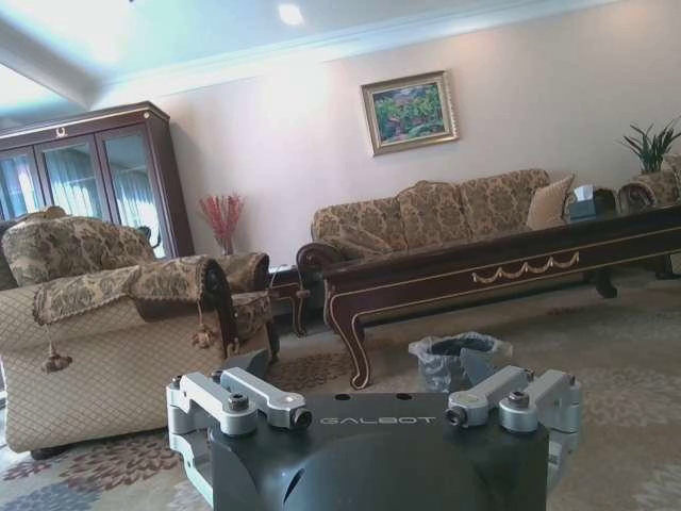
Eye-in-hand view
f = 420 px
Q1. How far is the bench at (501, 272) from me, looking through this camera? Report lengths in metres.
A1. About 1.733 metres.

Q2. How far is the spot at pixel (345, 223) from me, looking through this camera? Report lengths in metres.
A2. About 3.520 metres.

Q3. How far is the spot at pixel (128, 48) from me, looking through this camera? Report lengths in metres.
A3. About 3.373 metres.

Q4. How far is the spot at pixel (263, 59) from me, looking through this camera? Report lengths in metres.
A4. About 3.804 metres.

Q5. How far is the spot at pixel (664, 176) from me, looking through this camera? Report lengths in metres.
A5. About 2.551 metres.

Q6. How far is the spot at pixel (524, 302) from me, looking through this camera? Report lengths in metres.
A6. About 2.727 metres.

